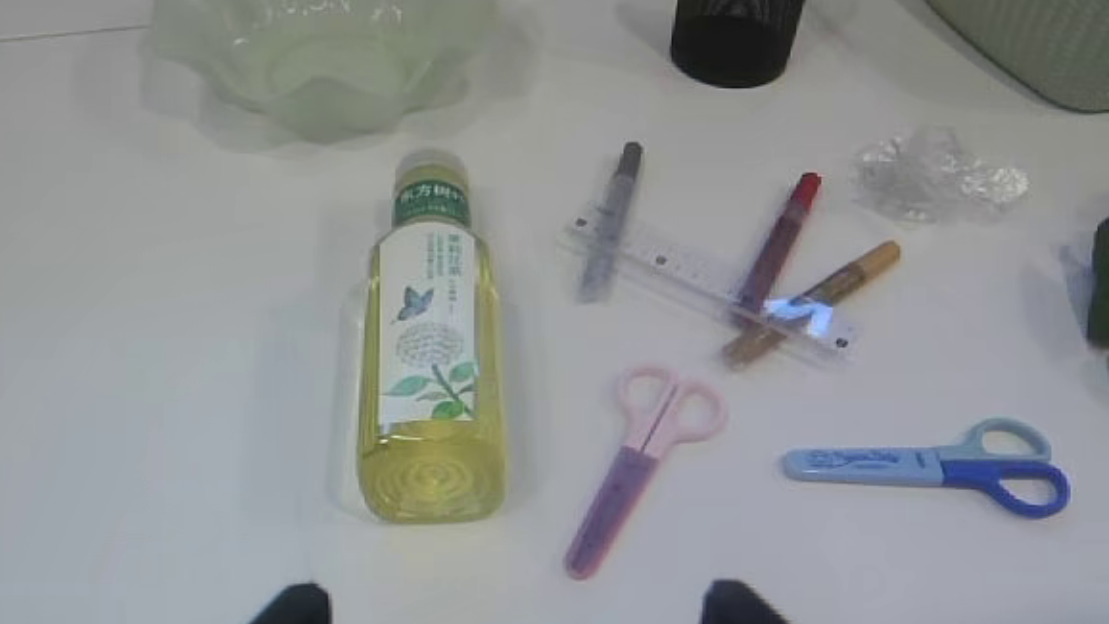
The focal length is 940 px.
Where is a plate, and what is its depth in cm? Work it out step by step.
Location: (323, 45)
Endpoints: (162, 56), (472, 56)
Apparent span = 472 - 162 = 310 px
True span ~ 19.3 cm
Depth = focal length * true span / apparent span = 940 * 19.3 / 310 = 58.5 cm
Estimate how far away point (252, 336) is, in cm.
48.0
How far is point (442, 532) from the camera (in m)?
0.41
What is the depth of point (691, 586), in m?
0.39
